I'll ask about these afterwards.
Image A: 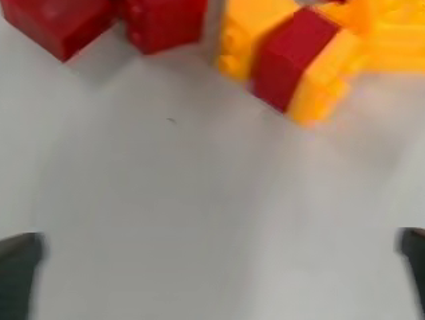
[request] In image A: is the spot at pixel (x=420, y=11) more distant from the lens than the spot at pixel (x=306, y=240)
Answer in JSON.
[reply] {"estimate": true}
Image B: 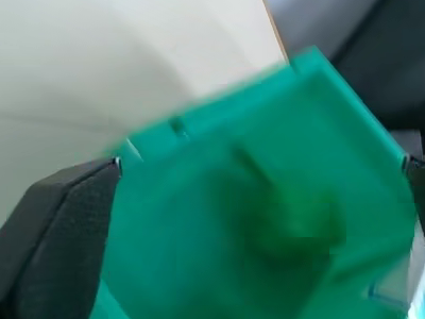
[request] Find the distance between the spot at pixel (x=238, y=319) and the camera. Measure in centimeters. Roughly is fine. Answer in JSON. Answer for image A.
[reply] {"estimate_cm": 18}
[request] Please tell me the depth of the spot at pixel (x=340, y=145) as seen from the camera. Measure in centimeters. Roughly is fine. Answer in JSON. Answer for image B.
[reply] {"estimate_cm": 28}
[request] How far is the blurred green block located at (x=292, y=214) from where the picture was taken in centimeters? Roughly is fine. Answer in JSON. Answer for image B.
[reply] {"estimate_cm": 29}
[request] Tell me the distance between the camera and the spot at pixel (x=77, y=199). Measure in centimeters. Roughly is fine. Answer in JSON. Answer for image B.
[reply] {"estimate_cm": 8}
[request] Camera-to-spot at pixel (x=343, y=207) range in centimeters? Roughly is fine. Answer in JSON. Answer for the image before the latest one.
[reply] {"estimate_cm": 20}
